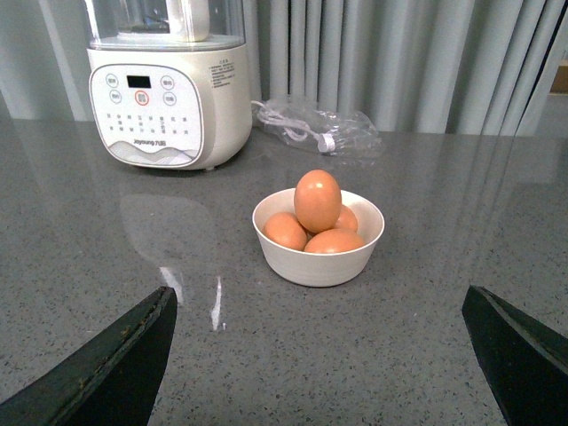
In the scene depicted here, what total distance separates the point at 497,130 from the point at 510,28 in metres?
0.185

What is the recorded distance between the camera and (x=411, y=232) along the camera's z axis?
0.388 m

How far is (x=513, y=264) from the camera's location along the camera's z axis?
1.114 ft

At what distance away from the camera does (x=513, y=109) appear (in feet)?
2.213

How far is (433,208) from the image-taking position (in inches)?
17.21

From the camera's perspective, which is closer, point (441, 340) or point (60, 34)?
point (441, 340)

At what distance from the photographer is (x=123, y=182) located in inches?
19.34

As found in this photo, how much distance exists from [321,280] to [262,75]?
0.523 metres

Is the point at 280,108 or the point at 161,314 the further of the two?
the point at 280,108

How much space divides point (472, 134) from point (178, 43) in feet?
1.877

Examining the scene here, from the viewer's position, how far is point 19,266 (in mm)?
330

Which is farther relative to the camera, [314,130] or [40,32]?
[40,32]

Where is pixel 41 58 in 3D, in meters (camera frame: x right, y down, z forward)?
(-0.501, -0.328, 0.720)

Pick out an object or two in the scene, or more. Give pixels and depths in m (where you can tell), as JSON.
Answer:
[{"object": "crumpled clear plastic bag", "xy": [324, 129]}, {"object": "top egg", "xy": [317, 200], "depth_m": 0.301}, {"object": "white kitchen appliance", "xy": [169, 98], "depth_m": 0.434}, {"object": "white bowl", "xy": [319, 257], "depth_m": 0.275}]

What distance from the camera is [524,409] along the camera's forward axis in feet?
0.261

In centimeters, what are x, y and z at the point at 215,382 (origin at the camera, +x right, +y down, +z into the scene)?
(-4.5, 10.8, 22.9)

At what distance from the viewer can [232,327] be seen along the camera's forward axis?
0.269 metres

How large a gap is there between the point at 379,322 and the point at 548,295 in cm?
15.8
